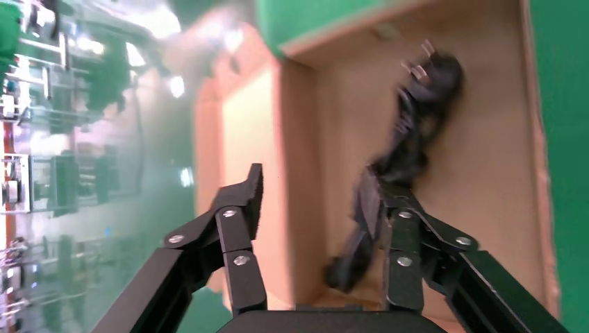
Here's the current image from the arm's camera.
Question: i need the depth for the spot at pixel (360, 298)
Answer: 0.275 m

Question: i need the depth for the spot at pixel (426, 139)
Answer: 0.234 m

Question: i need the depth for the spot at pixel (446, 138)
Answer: 0.234 m

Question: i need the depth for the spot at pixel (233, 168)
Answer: 0.373 m

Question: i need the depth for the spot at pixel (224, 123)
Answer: 0.391 m

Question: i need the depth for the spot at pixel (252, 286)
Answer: 0.086 m

